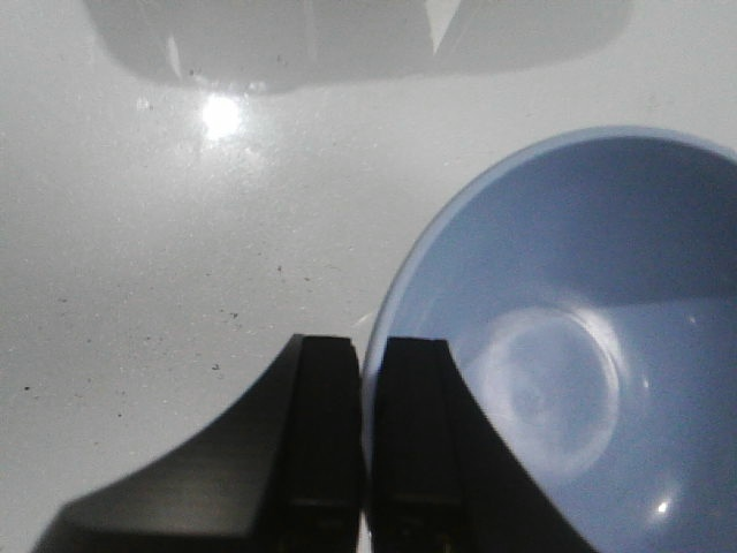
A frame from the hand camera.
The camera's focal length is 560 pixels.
Q1. What's the camera depth reading for pixel column 27, row 283?
A1. 238 millimetres.

Q2. Along the viewing direction, how far away is pixel column 364, row 183?
A2. 266 millimetres.

Q3. What distance separates pixel column 137, row 203 from the camera?
A3. 252 millimetres.

